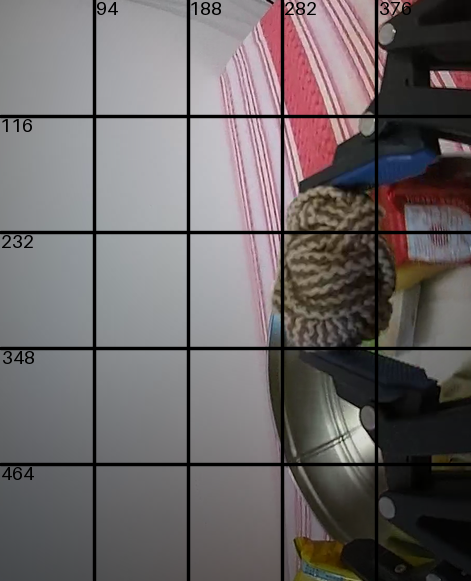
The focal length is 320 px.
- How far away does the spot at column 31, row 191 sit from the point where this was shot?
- The spot at column 31, row 191 has a depth from the camera of 294 millimeters.
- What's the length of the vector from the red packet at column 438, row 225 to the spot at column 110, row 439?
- The spot at column 110, row 439 lies at a distance from the red packet at column 438, row 225 of about 334 millimeters.
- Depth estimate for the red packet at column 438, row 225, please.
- The z-distance from the camera to the red packet at column 438, row 225 is 126 millimeters.
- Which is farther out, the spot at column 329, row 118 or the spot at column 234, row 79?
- Of the spot at column 329, row 118 and the spot at column 234, row 79, the one farther from the camera is the spot at column 234, row 79.
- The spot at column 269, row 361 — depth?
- The estimated depth of the spot at column 269, row 361 from the camera is 260 millimeters.
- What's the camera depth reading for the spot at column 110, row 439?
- The spot at column 110, row 439 appears at a camera distance of 292 millimeters.
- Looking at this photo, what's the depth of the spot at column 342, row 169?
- The spot at column 342, row 169 appears at a camera distance of 93 millimeters.
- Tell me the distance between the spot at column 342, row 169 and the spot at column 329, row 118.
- distance from the spot at column 342, row 169 to the spot at column 329, row 118 is roughly 223 millimeters
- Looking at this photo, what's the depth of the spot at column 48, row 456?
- Looking through the camera, the spot at column 48, row 456 is about 255 millimeters away.
